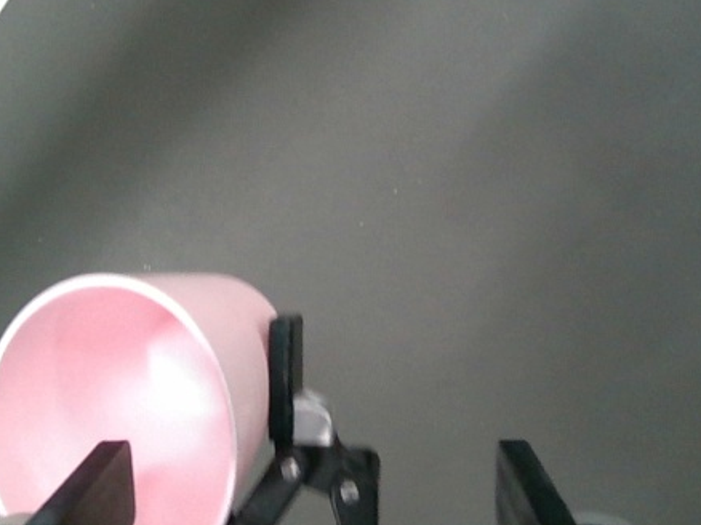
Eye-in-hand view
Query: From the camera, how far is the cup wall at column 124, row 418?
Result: About 8.8 inches from the camera.
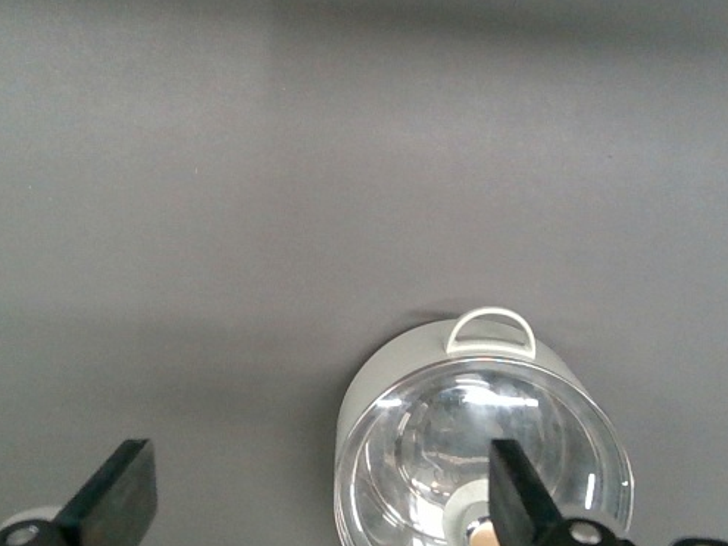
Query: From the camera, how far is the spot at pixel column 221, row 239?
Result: About 22.4 inches from the camera.
